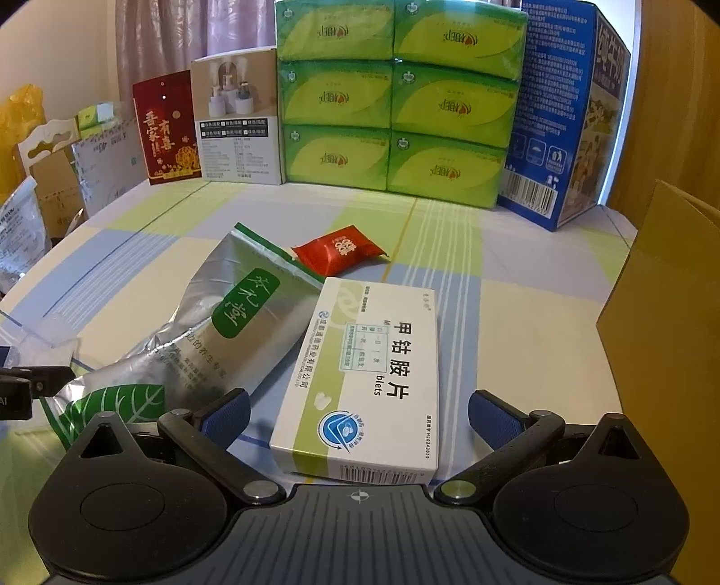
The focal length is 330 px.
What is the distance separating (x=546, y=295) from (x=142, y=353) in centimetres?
29.0

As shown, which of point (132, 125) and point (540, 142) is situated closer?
point (540, 142)

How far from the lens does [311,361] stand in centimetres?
16.7

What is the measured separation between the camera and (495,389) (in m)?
0.18

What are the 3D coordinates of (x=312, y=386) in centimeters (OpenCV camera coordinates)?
(-2.2, 3.5, 15.5)

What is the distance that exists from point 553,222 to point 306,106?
31.6 centimetres

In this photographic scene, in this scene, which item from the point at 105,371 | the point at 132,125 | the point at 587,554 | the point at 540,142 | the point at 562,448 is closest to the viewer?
the point at 587,554

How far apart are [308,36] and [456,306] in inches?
12.68

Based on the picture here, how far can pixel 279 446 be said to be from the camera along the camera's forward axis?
13.2 centimetres

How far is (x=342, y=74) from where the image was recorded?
300 millimetres

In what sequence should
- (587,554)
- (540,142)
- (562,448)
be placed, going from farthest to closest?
(540,142)
(562,448)
(587,554)

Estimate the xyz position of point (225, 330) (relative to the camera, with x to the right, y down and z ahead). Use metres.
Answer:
(-0.067, 0.010, 0.160)

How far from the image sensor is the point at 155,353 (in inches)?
5.53

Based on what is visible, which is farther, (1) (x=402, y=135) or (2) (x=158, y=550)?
(1) (x=402, y=135)

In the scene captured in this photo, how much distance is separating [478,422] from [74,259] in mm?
420

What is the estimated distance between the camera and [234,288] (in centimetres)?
17.6

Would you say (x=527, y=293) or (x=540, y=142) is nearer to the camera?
(x=527, y=293)

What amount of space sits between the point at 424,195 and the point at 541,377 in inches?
10.40

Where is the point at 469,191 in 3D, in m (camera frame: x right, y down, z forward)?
(0.128, -0.139, 0.361)

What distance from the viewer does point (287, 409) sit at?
145 millimetres

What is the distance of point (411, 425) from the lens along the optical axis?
0.14 m

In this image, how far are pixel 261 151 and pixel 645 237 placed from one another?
16.24 inches

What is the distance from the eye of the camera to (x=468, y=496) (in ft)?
0.18
